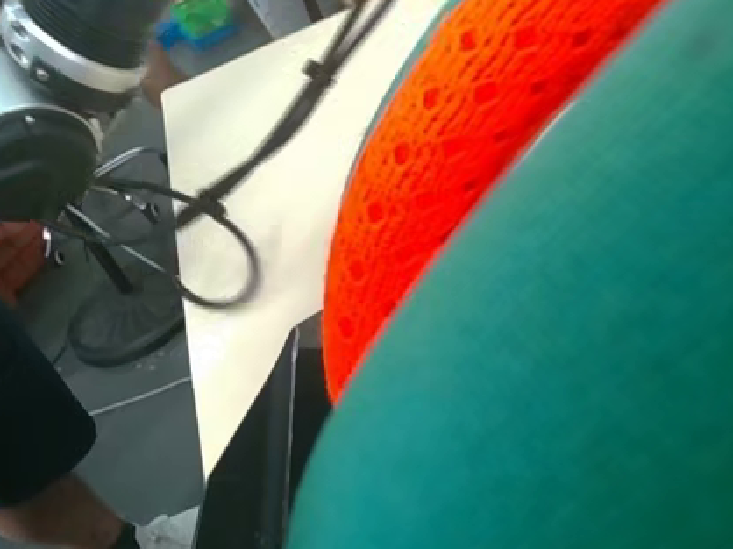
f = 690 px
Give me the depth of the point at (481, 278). 2.0 in, roughly.
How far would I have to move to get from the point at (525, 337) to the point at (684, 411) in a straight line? It's about 0.4 in.
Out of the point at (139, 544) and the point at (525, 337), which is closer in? That would be the point at (525, 337).
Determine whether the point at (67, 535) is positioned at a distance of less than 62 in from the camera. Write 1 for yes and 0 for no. 1
